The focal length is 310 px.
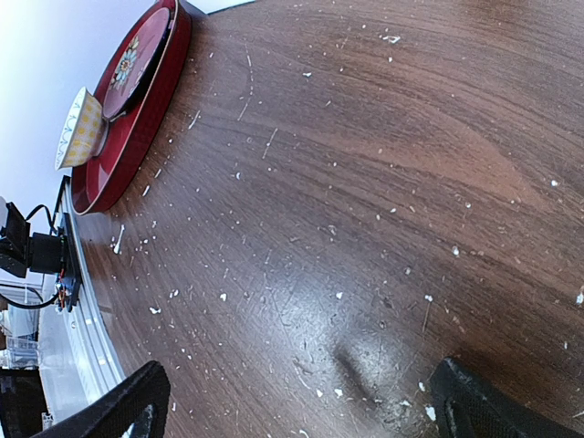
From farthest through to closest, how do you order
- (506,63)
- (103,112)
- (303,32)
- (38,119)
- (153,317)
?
1. (38,119)
2. (103,112)
3. (153,317)
4. (303,32)
5. (506,63)

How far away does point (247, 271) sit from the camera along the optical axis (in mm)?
158

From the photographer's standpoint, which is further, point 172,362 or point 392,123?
point 172,362

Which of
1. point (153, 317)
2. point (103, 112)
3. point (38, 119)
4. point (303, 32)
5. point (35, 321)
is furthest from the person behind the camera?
point (35, 321)

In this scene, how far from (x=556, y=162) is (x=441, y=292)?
63 mm

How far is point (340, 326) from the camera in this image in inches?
4.76

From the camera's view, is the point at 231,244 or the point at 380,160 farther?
the point at 231,244

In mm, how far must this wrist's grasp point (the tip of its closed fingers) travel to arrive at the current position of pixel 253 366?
61

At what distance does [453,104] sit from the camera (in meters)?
0.108

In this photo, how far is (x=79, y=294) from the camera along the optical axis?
0.346 meters

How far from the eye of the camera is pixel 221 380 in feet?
0.513

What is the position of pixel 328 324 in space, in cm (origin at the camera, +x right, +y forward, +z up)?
(1.4, 12.4, -4.5)

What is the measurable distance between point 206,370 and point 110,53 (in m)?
0.566

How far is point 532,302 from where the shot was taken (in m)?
0.079

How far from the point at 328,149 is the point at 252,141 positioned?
0.054 metres

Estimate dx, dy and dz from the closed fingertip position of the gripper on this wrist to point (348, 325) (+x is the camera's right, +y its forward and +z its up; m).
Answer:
(0.019, 0.027, 0.011)

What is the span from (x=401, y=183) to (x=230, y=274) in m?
0.101

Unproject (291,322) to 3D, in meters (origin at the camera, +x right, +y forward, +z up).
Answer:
(-0.002, 0.136, -0.048)

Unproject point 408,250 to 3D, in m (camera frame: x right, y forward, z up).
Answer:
(0.042, 0.110, -0.012)

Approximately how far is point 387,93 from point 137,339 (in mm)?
253

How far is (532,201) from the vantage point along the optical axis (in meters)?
0.085

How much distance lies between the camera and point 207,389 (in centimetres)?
16.2

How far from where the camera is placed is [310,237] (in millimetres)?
138

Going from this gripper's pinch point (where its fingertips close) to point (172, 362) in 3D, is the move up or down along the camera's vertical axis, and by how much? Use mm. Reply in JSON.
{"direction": "down", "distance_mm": 46}

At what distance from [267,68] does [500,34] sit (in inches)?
5.35

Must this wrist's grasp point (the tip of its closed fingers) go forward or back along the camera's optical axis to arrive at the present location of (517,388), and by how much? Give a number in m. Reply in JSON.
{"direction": "back", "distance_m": 0.017}
